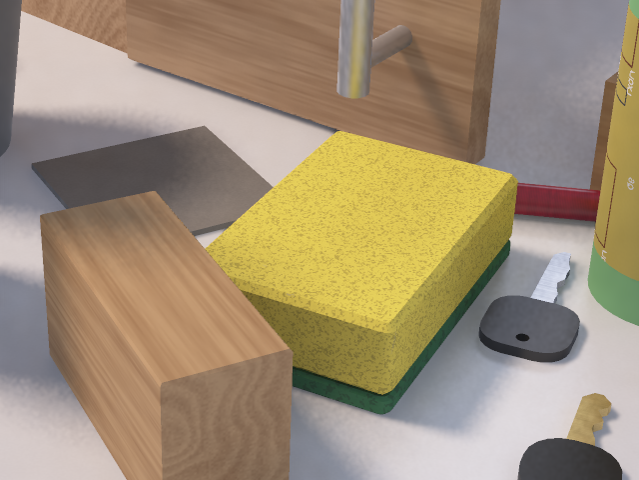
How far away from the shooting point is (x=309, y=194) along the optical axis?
444mm

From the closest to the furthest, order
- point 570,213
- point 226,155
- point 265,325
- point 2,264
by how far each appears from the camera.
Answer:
point 265,325, point 2,264, point 570,213, point 226,155

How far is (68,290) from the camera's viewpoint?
384mm

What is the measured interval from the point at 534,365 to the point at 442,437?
0.147ft

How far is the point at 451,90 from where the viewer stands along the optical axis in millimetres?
506

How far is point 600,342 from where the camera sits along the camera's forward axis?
1.423ft

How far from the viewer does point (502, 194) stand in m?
0.451

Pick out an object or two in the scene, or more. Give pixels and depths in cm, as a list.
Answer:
- tile (165, 168): 51.3 cm
- sponge (368, 261): 41.2 cm

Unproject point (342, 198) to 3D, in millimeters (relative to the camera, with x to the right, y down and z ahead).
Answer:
(7, -12, 443)

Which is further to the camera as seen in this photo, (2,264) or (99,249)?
(2,264)

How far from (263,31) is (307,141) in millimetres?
44

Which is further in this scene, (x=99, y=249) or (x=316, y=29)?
(x=316, y=29)

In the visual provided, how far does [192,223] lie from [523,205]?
0.362ft

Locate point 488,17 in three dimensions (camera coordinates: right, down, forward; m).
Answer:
(0.057, -0.074, 0.493)

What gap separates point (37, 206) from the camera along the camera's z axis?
491 mm

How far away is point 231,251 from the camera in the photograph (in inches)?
16.31

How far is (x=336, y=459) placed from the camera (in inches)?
15.09

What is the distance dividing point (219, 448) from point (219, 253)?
8.0 centimetres
